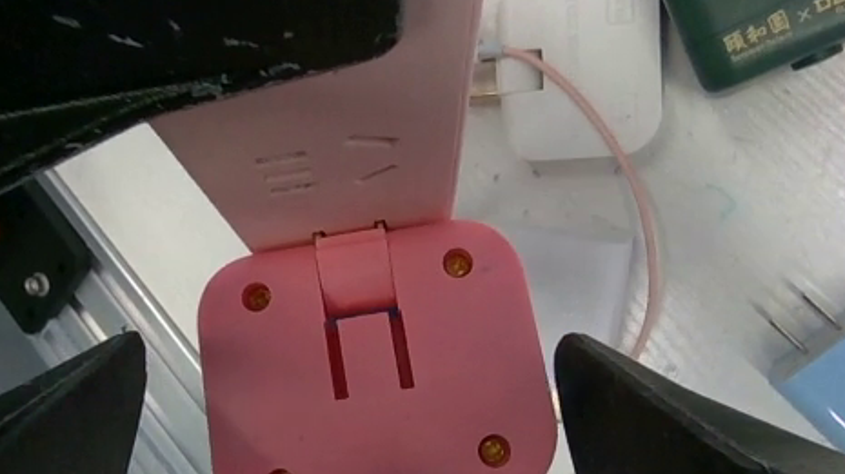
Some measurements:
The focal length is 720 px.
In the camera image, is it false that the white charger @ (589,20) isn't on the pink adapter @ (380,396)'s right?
yes
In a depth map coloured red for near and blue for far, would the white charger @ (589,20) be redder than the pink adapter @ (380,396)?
no
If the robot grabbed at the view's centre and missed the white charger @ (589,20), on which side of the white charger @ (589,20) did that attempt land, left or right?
left
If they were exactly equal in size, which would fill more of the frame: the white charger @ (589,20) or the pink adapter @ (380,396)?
the pink adapter
